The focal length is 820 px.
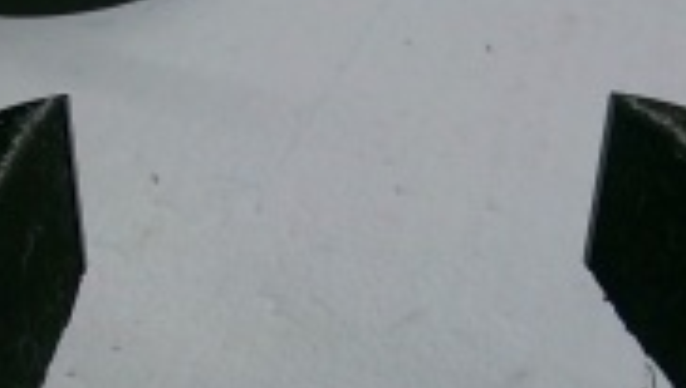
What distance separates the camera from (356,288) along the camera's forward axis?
197mm

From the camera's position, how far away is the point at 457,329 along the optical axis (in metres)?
0.189

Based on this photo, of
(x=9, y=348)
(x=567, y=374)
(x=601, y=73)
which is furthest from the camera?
(x=601, y=73)

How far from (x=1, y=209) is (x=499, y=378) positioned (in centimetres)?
12.6

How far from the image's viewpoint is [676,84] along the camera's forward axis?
256 millimetres

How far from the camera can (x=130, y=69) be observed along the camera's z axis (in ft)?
0.856

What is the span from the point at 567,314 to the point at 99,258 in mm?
113

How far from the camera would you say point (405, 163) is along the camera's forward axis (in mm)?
229

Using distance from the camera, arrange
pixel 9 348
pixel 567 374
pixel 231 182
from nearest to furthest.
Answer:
pixel 9 348
pixel 567 374
pixel 231 182

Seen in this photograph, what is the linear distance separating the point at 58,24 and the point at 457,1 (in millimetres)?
140

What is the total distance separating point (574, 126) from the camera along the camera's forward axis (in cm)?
24.1

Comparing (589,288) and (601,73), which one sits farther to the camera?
(601,73)

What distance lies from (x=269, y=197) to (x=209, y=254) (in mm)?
24

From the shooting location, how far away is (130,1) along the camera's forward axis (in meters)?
0.289

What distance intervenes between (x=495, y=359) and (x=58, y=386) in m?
0.096

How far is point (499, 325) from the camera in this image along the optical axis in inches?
7.49

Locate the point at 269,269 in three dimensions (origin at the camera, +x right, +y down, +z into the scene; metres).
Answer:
(-0.019, 0.019, 0.201)

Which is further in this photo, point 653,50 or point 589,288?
point 653,50

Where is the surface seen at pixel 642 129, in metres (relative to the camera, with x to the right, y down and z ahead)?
(0.036, -0.008, 0.102)

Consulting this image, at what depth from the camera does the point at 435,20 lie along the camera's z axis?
0.923 ft

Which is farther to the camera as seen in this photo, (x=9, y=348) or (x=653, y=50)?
(x=653, y=50)

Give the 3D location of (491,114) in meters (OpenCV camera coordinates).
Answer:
(0.043, -0.023, 0.245)
